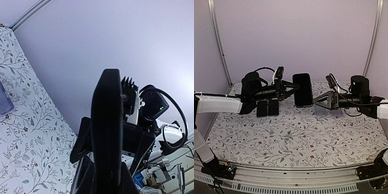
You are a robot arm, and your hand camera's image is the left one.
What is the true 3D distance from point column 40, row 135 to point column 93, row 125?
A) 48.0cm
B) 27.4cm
A) 48.0cm
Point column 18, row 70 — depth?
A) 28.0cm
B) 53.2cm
B) 53.2cm
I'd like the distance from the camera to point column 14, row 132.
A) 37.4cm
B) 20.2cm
A) 37.4cm
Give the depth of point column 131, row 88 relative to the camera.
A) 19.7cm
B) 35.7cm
A) 19.7cm
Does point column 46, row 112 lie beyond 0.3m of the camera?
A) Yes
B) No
A) Yes
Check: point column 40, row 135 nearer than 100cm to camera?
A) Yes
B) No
A) Yes
